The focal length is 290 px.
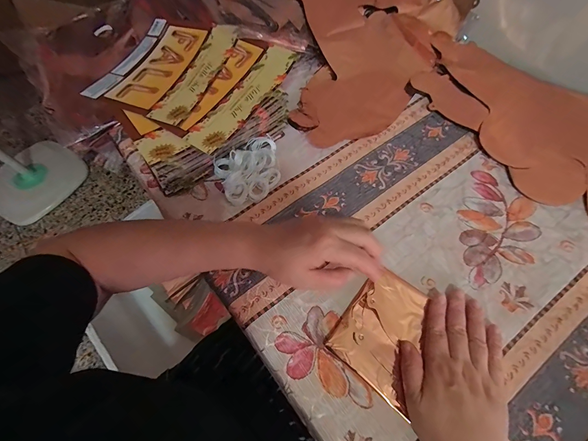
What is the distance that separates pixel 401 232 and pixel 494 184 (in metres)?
0.15

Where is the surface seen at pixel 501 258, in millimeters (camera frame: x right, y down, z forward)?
(252, 47, 352)

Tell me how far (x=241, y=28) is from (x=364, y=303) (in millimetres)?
423

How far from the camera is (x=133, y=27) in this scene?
470 millimetres

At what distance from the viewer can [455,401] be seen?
262 mm

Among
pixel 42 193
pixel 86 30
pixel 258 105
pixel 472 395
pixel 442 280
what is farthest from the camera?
pixel 42 193

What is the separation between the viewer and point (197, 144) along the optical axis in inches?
14.13

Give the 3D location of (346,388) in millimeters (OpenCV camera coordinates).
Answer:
(54, 174, 300)

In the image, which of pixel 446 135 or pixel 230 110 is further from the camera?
pixel 446 135

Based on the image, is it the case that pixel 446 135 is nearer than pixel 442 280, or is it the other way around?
pixel 442 280

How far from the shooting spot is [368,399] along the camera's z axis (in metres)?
0.29

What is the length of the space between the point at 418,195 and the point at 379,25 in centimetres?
32.3

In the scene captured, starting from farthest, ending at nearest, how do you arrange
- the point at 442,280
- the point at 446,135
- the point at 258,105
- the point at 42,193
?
1. the point at 42,193
2. the point at 446,135
3. the point at 258,105
4. the point at 442,280

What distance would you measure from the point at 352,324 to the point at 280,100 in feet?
0.99

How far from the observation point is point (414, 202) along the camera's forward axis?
0.39 metres

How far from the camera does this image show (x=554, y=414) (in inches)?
11.12

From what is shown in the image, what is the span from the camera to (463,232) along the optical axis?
0.37 meters

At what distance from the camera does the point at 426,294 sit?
1.110 feet

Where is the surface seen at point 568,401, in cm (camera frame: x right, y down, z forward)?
(27.1, 17.9, 28.6)

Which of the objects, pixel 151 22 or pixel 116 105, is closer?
pixel 116 105

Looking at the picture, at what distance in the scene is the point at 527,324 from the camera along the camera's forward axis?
0.32 metres

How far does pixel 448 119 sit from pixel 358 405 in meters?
0.41

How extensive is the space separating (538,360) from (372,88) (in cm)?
42.2
